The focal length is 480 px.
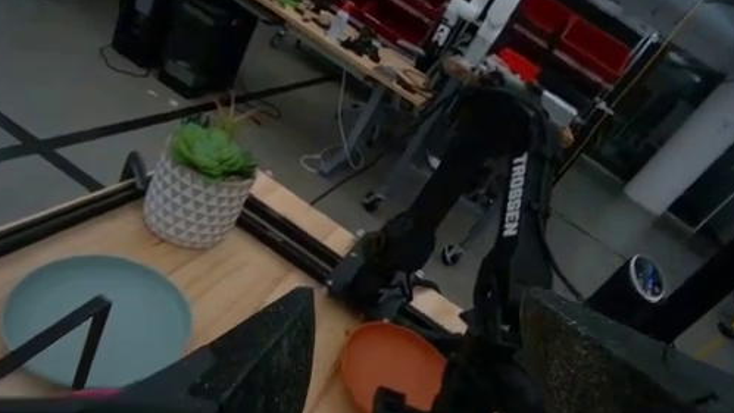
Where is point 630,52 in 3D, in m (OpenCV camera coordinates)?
(2.279, -1.334, 4.091)

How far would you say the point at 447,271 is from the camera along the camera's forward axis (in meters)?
2.951

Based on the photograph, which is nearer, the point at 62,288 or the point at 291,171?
the point at 62,288

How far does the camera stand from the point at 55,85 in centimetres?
252.1

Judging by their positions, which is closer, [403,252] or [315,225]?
[403,252]

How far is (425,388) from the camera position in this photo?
0.678 metres

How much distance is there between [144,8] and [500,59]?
238.4 centimetres

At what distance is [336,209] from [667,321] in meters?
2.325

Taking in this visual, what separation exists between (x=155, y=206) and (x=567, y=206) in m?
4.723

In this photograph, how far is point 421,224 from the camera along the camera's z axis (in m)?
0.698

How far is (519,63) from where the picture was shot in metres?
3.485

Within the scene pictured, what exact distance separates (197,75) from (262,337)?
3298 mm

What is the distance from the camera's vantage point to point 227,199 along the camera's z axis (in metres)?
0.678

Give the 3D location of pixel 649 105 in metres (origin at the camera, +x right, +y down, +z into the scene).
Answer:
(2.903, -1.041, 4.829)

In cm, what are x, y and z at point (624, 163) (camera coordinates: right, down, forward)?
(278.0, -45.8, 506.3)

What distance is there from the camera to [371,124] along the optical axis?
3.480 metres

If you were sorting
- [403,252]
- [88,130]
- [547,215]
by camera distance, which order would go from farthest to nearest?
[88,130]
[403,252]
[547,215]

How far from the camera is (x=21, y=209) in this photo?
1.772 meters

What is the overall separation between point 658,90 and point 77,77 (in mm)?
5016

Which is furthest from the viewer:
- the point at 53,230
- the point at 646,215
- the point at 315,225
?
the point at 646,215

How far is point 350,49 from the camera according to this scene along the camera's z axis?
117.21 inches

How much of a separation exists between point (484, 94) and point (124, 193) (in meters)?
0.535
